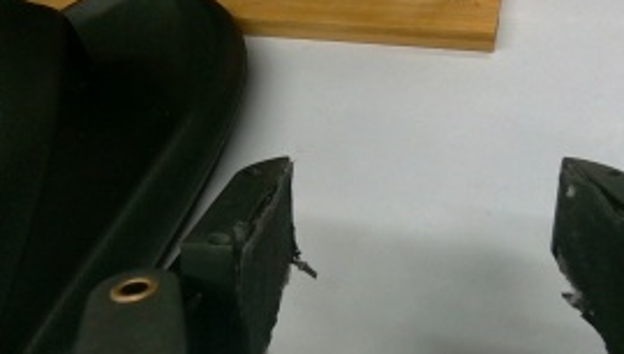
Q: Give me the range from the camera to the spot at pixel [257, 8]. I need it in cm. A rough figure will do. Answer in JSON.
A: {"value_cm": 23}
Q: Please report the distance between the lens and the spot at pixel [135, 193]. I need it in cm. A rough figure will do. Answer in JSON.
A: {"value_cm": 16}
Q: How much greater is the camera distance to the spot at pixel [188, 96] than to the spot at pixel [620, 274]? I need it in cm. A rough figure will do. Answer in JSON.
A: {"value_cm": 11}
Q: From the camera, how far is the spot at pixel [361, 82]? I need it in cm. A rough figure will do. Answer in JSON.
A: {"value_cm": 20}
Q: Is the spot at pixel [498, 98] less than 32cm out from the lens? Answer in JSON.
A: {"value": true}
